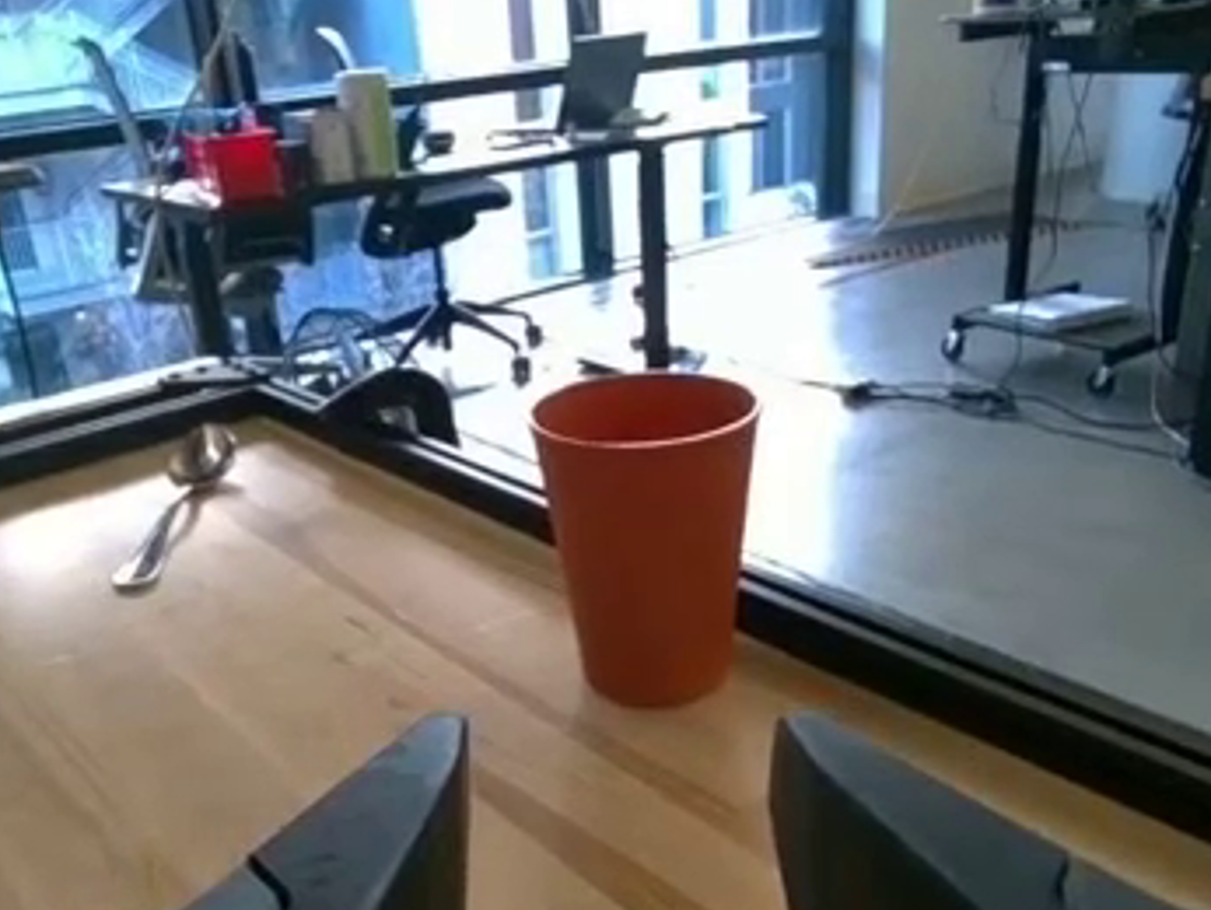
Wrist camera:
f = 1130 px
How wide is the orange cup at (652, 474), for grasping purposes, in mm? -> That'd be about 63 mm.
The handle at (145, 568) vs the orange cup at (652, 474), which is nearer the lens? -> Looks like the orange cup.
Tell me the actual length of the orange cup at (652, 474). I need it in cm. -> I'd put the orange cup at (652, 474) at 11.9 cm.
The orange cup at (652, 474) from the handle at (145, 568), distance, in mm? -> It's about 306 mm.
